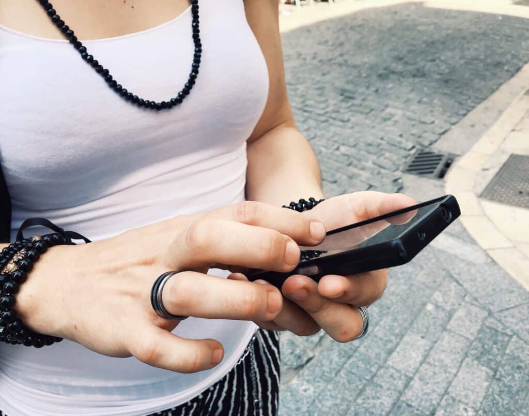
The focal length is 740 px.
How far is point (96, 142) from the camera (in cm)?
46.0
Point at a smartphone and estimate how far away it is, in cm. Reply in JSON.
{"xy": [372, 242], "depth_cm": 39.6}
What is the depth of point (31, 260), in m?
0.416
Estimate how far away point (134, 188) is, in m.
0.496
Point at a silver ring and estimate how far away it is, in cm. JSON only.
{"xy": [158, 297], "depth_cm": 36.8}
